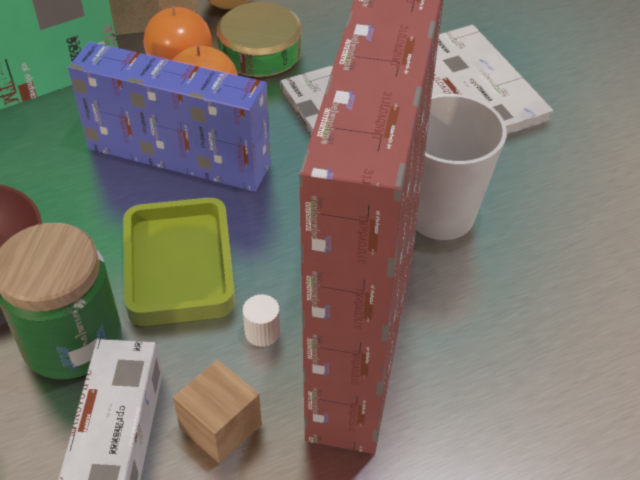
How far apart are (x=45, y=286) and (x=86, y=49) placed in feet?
0.861

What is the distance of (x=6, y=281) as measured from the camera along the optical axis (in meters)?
0.636

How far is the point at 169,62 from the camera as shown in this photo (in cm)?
79.5

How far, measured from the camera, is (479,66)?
92.7 cm

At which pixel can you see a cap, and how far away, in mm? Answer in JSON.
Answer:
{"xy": [261, 320], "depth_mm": 700}

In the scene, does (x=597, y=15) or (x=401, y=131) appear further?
(x=597, y=15)

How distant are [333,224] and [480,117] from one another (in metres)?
0.314

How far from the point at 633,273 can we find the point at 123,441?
0.430 meters

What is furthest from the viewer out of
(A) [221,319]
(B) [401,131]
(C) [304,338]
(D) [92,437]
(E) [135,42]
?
(E) [135,42]

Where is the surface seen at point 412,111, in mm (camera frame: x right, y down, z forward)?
(49, -68, 494)

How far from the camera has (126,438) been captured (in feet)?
2.043

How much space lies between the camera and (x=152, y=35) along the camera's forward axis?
35.27 inches

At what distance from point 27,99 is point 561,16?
561 mm

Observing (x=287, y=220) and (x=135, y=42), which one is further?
(x=135, y=42)

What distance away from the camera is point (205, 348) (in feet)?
2.361

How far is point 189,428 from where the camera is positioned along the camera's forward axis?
0.657m

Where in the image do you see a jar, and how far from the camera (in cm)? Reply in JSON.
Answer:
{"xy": [56, 298], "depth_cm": 62.9}

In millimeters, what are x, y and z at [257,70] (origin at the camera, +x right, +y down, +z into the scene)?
(-62, -167, 922)

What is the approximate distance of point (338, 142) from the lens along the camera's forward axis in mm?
478
